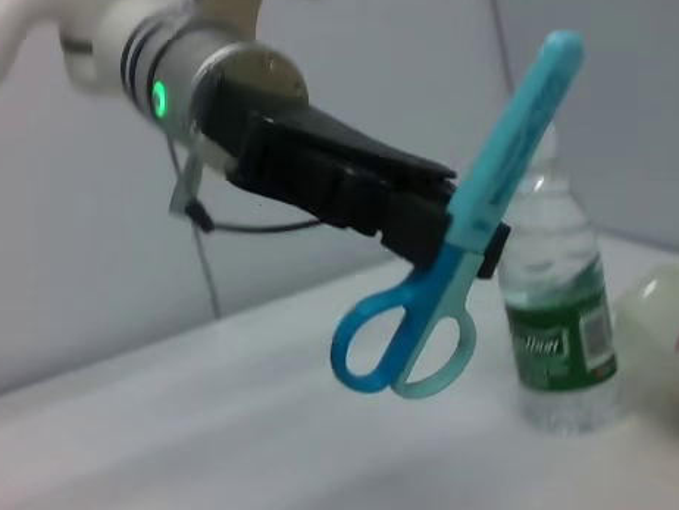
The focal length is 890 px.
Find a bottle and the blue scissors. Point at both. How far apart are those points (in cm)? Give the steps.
Bottle: pixel (550, 265), depth ≈ 49.9 cm
Blue scissors: pixel (432, 294), depth ≈ 34.0 cm
Gap across the image ≈ 7.8 cm
Depth gap = 49.9 − 34.0 = 15.9 cm
Total distance = √(gap across the image² + depth gap²) = √(7.8² + 15.9²) = 17.7 cm
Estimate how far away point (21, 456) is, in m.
0.685
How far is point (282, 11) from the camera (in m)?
0.870
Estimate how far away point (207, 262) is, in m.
0.915
